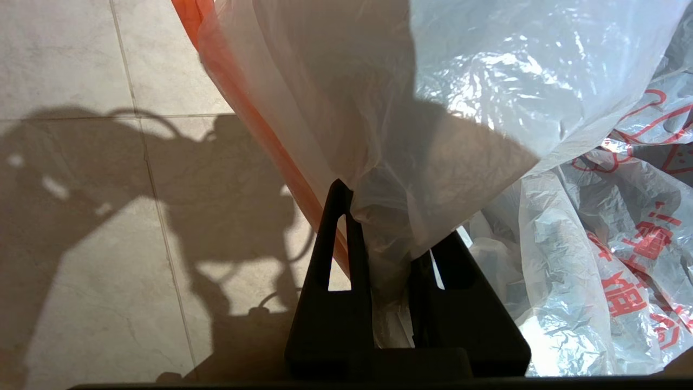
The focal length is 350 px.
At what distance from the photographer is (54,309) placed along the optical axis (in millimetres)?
440

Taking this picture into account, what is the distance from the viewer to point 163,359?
487 millimetres

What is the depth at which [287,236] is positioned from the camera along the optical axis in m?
0.443

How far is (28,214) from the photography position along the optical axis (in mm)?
393

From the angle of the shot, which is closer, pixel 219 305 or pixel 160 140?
pixel 160 140

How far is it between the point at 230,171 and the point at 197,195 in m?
0.049

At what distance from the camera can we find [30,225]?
0.398 m

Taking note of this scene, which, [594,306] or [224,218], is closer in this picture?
[594,306]

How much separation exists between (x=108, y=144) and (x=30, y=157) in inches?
3.13

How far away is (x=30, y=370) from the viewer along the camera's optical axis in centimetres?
46.7

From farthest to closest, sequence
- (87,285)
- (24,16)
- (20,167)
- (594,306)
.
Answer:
1. (87,285)
2. (20,167)
3. (24,16)
4. (594,306)

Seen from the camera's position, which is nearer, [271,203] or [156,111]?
[156,111]

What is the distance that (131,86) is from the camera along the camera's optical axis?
0.356 meters

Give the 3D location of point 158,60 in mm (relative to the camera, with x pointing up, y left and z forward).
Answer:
(139, 185, 350)

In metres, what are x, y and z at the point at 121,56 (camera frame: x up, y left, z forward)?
(0.142, 0.219, 0.344)

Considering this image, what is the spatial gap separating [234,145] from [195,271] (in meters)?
0.172

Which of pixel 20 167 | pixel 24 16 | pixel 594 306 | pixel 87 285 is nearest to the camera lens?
pixel 594 306

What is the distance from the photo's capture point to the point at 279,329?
0.494 meters

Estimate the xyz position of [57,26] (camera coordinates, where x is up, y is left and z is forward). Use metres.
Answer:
(0.163, 0.269, 0.329)

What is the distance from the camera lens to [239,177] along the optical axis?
406mm

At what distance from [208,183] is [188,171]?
0.081ft

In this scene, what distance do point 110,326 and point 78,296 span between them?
0.184ft

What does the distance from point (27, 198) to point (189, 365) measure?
0.290 meters
